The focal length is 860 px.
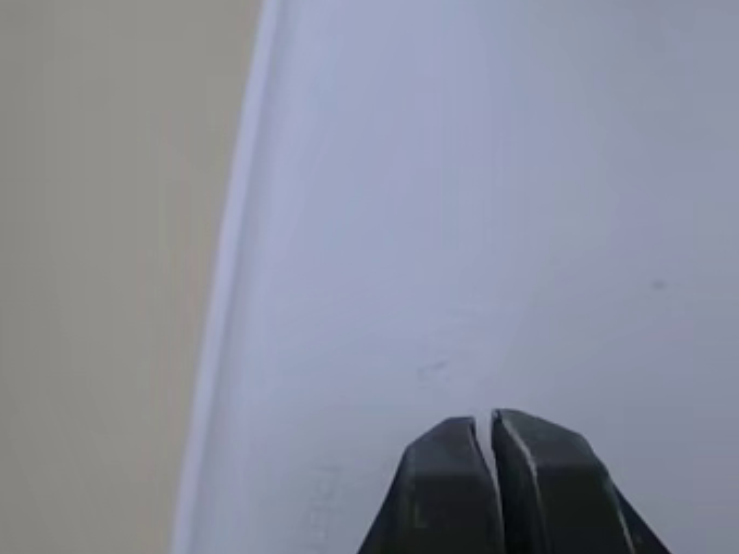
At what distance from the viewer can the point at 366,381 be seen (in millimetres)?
107

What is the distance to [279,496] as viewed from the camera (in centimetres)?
10.2

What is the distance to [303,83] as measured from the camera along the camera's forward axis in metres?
0.127

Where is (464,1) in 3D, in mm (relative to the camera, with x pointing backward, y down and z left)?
(-129, -40, -14)

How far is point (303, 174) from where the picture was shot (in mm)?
121

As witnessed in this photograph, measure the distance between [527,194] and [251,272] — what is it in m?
0.039

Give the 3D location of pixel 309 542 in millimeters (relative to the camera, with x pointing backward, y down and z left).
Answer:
(-99, 31, 7)

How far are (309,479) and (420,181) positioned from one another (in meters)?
0.043

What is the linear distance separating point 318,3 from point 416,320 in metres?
0.051

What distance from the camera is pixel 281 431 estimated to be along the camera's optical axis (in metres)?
0.105

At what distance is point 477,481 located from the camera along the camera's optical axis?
0.075 metres

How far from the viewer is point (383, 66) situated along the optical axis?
0.126 meters

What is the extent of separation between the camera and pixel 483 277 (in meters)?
0.112

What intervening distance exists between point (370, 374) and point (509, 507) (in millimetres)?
34

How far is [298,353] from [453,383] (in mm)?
20

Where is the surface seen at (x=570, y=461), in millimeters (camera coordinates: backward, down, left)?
(-76, 17, -18)

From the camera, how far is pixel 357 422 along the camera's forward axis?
0.105 m
